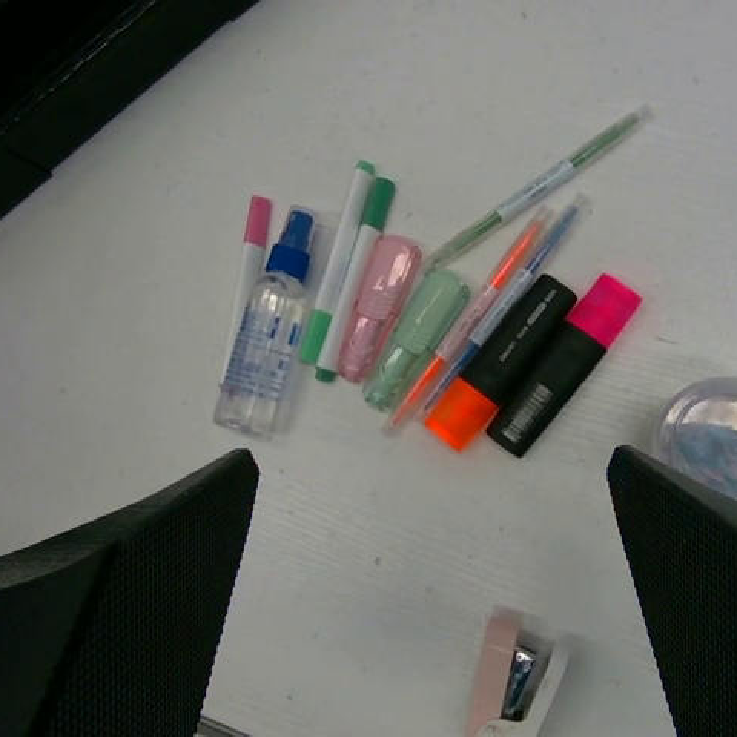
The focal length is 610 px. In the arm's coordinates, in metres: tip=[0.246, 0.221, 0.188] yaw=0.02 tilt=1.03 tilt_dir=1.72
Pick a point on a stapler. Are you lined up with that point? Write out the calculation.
Stapler: pixel (516, 682)
Going straight down, the gripper lands at: (505, 458)
Gap right in the image ≈ 0.007 m
Gap up in the image ≈ -0.108 m
Image right, in the arm's axes = (cos(yaw), sin(yaw)) = (cos(0.02), sin(0.02)) = (1.000, 0.020)
Image up, in the arm's axes = (-sin(yaw), cos(yaw)) = (-0.020, 1.000)
Move = gap right * image right + gap up * image up = 0.007 * (1.000, 0.020) + (-0.108) * (-0.020, 1.000) = (0.009, -0.108) m
Target = tip + move = (0.246, 0.221) + (0.009, -0.108) = (0.255, 0.113) m
Length of the move = sqrt(0.009^2 + (-0.108)^2) = 0.108 m
Lined up (within 0.02 m)? 0.108 >= 0.02, so no
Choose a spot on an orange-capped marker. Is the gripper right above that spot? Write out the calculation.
Orange-capped marker: pixel (501, 367)
Going straight down, the gripper lands at: (505, 458)
Gap right in the image ≈ 0.000 m
Gap up in the image ≈ 0.046 m
Image right, in the arm's axes = (cos(yaw), sin(yaw)) = (cos(0.02), sin(0.02)) = (1.000, 0.020)
Image up, in the arm's axes = (-sin(yaw), cos(yaw)) = (-0.020, 1.000)
Move = gap right * image right + gap up * image up = 0.000 * (1.000, 0.020) + 0.046 * (-0.020, 1.000) = (-0.001, 0.046) m
Target = tip + move = (0.246, 0.221) + (-0.001, 0.046) = (0.245, 0.267) m
Length of the move = sqrt((-0.001)^2 + 0.046^2) = 0.046 m
Lined up (within 0.02 m)? 0.046 >= 0.02, so no
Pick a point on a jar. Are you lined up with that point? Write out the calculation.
Jar: pixel (728, 439)
Going straight down, the gripper lands at: (505, 458)
Gap right in the image ≈ 0.102 m
Gap up in the image ≈ 0.007 m
Image right, in the arm's axes = (cos(yaw), sin(yaw)) = (cos(0.02), sin(0.02)) = (1.000, 0.020)
Image up, in the arm's axes = (-sin(yaw), cos(yaw)) = (-0.020, 1.000)
Move = gap right * image right + gap up * image up = 0.102 * (1.000, 0.020) + 0.007 * (-0.020, 1.000) = (0.102, 0.009) m
Target = tip + move = (0.246, 0.221) + (0.102, 0.009) = (0.348, 0.230) m
Length of the move = sqrt(0.102^2 + 0.009^2) = 0.102 m
Lined up (within 0.02 m)? 0.102 >= 0.02, so no
